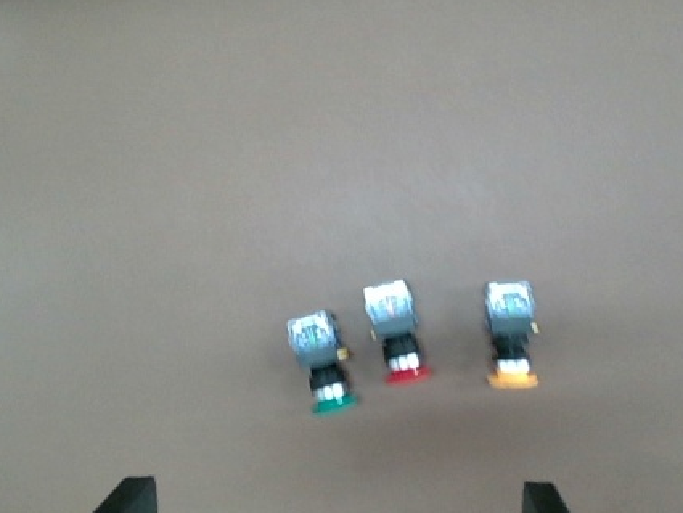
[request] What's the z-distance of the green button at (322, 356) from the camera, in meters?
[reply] About 0.491m from the camera.
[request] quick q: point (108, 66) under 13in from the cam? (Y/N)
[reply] N
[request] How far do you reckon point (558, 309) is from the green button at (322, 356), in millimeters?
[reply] Looks like 194mm.
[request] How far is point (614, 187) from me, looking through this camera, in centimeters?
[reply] That's 48.5cm.
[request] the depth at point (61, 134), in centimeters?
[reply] Estimated at 55.0cm.
